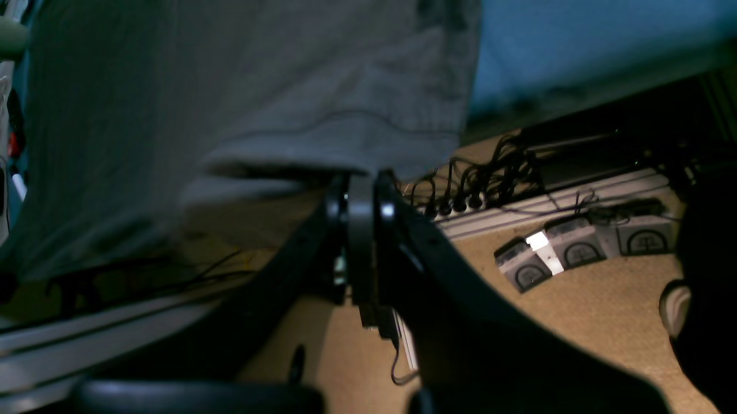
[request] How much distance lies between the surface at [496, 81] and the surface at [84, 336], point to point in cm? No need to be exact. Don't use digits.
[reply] thirty-eight centimetres
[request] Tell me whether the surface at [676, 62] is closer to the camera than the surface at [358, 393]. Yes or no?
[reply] yes
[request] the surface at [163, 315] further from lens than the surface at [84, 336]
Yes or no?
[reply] yes
